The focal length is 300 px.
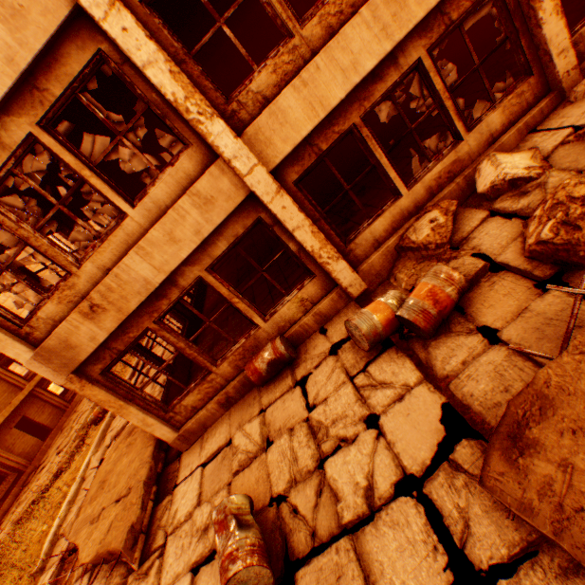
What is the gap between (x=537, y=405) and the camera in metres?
2.10

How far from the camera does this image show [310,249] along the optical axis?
5.40m

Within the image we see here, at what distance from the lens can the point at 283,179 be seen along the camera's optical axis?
16.6 feet

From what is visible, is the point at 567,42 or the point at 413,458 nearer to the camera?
the point at 413,458

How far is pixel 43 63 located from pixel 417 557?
7002mm

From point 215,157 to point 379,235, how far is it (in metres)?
3.20

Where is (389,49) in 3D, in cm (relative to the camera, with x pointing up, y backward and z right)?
(363, -455, 144)

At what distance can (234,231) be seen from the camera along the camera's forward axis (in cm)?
523

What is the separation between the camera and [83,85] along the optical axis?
421 cm

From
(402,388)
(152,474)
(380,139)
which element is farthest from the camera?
(380,139)

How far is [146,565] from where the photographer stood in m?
4.91

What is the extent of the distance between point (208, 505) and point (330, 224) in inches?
201

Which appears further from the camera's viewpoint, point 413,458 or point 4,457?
point 4,457

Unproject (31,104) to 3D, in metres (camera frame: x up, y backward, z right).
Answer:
(2.54, -4.11, -3.53)

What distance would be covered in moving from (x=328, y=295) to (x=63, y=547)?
28.5 feet

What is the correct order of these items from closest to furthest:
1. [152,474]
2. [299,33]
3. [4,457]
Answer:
1. [299,33]
2. [152,474]
3. [4,457]

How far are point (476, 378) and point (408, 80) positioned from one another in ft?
41.3

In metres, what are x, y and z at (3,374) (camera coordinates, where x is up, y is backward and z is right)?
(-5.57, -20.67, -19.77)

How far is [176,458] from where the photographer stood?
22.1 feet

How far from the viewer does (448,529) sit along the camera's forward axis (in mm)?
2632

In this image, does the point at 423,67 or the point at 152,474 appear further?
the point at 152,474

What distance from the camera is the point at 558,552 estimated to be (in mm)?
2134

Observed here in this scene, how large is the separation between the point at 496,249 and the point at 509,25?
3.75m
